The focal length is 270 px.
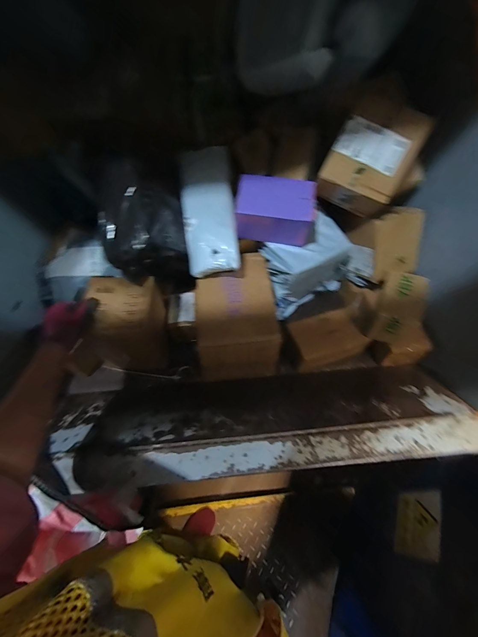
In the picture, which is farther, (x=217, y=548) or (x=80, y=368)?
(x=80, y=368)

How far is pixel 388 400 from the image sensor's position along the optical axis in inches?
23.74

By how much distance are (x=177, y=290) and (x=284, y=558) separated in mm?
1150

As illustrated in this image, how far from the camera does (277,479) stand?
1.165 meters

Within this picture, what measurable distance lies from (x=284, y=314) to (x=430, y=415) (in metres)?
0.416

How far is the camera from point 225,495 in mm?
1158

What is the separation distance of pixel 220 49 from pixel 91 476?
3.350ft

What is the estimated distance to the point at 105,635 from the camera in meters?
0.199

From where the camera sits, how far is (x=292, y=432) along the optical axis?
0.541 m

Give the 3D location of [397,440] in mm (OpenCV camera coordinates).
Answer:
(314, 242, 535)

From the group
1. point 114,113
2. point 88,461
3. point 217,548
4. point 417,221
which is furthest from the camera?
point 114,113

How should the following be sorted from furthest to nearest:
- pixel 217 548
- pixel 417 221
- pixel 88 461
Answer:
1. pixel 417 221
2. pixel 88 461
3. pixel 217 548

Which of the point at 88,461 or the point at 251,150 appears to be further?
the point at 251,150

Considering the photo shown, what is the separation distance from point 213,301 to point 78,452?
1.334 feet

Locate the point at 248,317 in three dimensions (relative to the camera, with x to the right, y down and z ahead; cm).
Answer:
(2.0, -0.3, 59.9)

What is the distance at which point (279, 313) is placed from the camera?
0.782 meters

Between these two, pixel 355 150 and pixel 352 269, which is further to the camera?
pixel 352 269

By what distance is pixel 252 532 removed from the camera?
1097 mm

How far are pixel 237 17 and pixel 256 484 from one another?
4.982 feet

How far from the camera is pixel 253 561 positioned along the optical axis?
1.048m

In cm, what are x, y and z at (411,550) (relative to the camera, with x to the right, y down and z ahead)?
(42.0, 56.7, 65.8)

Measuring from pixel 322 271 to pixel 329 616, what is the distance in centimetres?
116.8

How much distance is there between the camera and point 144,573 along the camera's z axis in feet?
0.843
